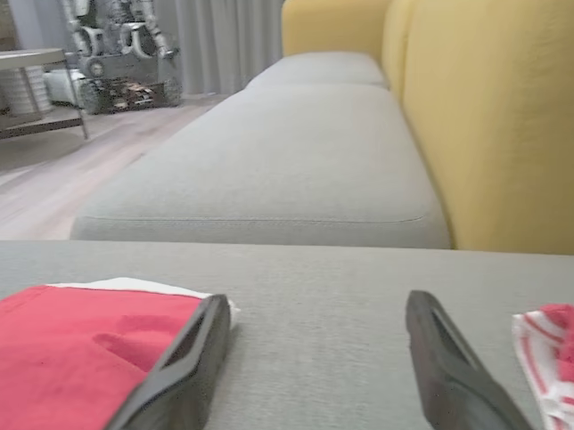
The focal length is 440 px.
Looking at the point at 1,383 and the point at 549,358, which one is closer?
the point at 1,383

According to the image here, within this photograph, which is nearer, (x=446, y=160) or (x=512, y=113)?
(x=512, y=113)

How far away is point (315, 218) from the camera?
592 mm

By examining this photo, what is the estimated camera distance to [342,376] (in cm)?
25.1

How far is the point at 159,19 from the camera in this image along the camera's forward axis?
3.677 m

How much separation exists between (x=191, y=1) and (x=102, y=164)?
2.076m

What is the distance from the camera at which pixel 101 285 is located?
31.6 centimetres

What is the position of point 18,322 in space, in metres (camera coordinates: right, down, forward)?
(-0.156, 0.063, 0.256)

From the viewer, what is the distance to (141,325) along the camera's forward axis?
0.839 feet

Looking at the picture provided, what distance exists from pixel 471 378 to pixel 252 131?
2.730 feet

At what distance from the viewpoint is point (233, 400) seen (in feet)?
0.784

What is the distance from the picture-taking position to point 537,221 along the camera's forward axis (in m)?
0.491

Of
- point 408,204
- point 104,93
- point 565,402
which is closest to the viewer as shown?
point 565,402

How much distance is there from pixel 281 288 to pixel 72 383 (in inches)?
6.95

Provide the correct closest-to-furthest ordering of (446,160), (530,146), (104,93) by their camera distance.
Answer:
(530,146)
(446,160)
(104,93)

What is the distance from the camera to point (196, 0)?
361.6cm

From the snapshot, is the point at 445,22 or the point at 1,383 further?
the point at 445,22

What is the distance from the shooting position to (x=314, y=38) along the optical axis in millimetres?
2816

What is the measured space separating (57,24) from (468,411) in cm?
421.9

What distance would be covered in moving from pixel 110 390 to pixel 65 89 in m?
3.790

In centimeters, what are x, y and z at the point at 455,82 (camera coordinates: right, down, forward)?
(25.7, -20.2, 68.9)

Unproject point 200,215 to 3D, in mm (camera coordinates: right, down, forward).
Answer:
(-117, 1, 616)

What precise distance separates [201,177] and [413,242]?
0.327 meters
